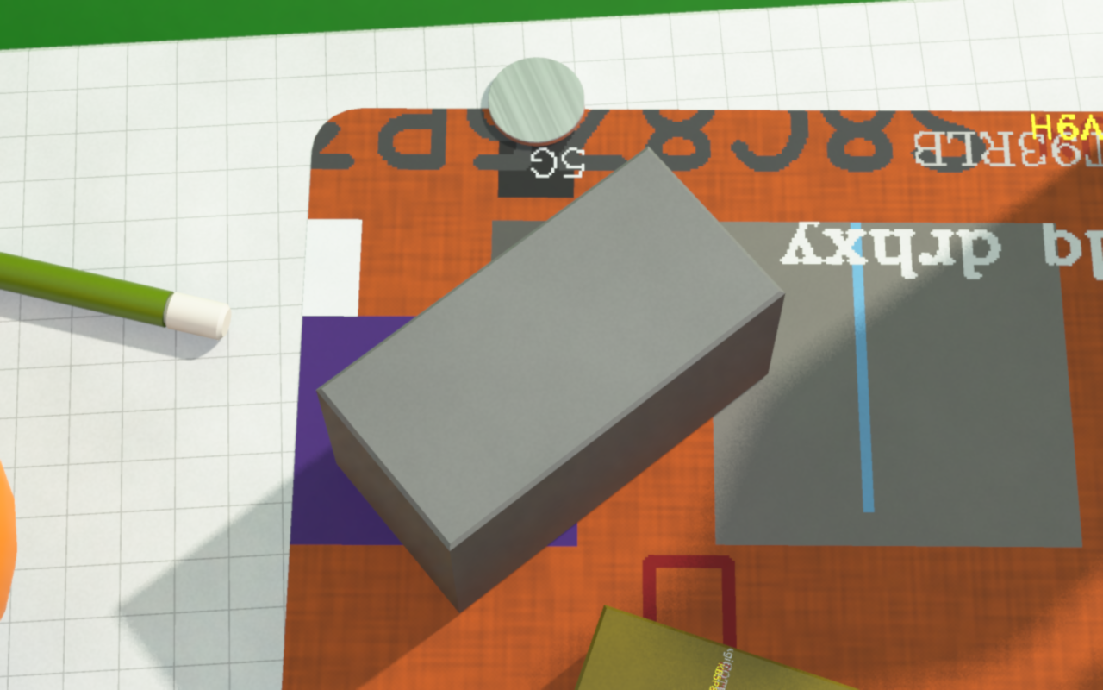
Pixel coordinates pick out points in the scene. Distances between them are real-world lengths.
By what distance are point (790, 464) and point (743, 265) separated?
55 mm

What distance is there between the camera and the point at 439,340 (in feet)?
1.54

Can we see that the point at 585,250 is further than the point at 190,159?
No

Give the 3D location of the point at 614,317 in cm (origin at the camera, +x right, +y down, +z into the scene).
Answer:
(1.3, -0.6, 47.2)

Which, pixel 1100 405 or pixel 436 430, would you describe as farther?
pixel 1100 405

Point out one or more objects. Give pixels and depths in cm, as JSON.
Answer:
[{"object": "block", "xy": [552, 377], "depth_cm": 46.7}]

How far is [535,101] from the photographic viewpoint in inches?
21.31

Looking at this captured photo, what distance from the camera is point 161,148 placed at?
0.54 meters

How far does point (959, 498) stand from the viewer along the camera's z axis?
0.51 metres

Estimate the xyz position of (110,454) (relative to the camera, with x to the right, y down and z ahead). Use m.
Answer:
(-0.098, 0.024, 0.510)

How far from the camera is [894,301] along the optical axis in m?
0.52

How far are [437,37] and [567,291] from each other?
0.10 metres

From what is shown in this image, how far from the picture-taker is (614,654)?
46.3 cm

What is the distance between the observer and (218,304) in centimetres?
51.6

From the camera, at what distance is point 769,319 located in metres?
0.48

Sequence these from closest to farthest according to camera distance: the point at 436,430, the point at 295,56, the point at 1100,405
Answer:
the point at 436,430 < the point at 1100,405 < the point at 295,56

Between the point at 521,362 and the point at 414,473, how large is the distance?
1.26 inches

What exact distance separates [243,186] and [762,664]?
0.555 feet
